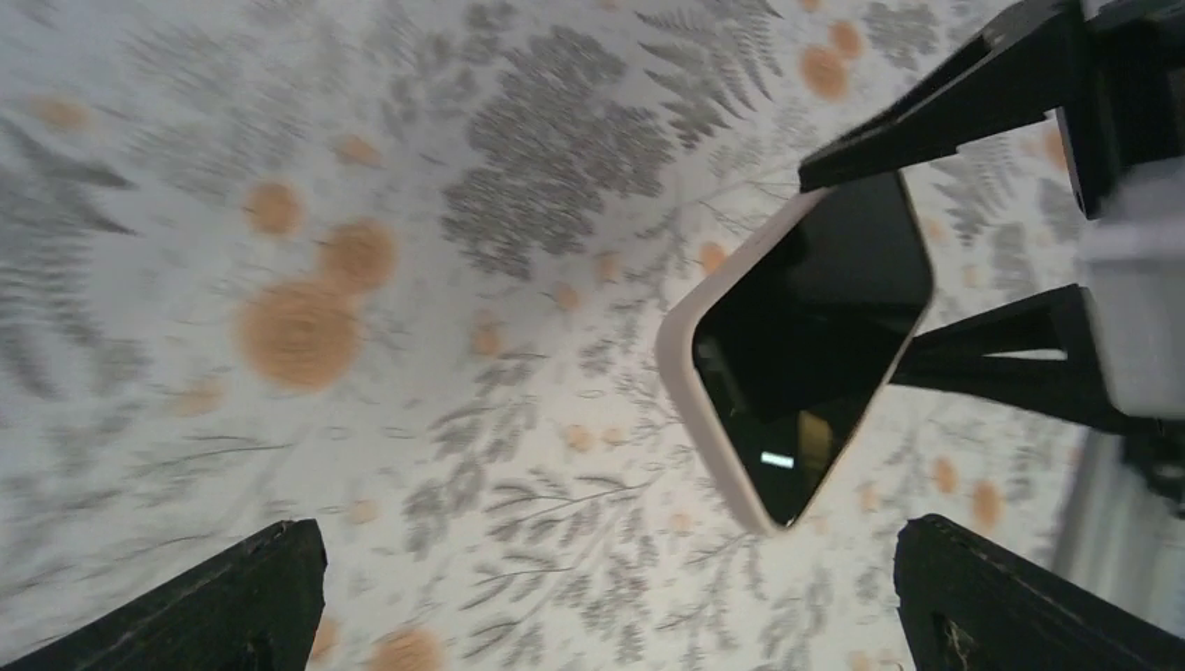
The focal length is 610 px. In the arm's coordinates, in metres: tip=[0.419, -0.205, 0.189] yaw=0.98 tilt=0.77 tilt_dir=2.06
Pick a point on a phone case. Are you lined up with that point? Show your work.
Phone case: pixel (677, 329)
Where the gripper would land, going straight down: (430, 504)
Offset right in the picture ≈ 0.039 m
Offset up in the picture ≈ 0.048 m
Picture right, in the arm's axes = (cos(yaw), sin(yaw)) = (cos(0.98), sin(0.98)) = (0.557, 0.830)
Picture up, in the arm's axes = (-sin(yaw), cos(yaw)) = (-0.830, 0.557)
Move = offset right × picture right + offset up × picture up = 0.039 × (0.557, 0.830) + 0.048 × (-0.830, 0.557) = (-0.018, 0.059) m
Goal = tip + move = (0.419, -0.205) + (-0.018, 0.059) = (0.401, -0.146) m
Distance to move = √((-0.018)² + 0.059²) = 0.062 m
Lined up (within 0.02 m)? 0.062 ≥ 0.02, so no
